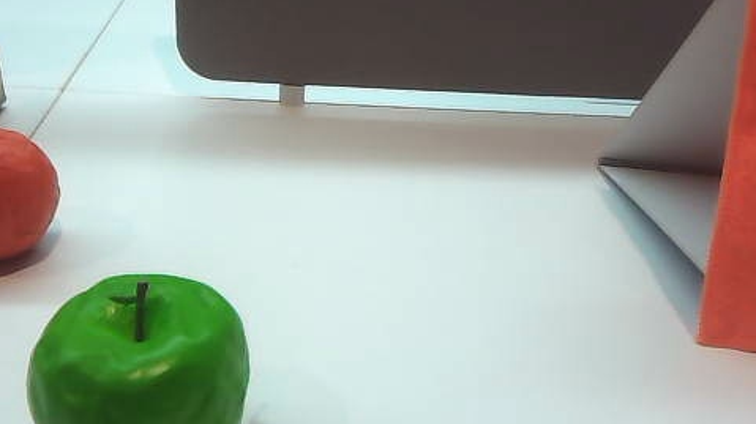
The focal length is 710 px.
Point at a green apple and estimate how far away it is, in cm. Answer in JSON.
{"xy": [136, 385], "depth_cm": 24.0}
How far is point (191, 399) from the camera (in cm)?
24.8
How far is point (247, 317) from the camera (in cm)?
37.6
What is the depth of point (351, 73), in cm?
64.6
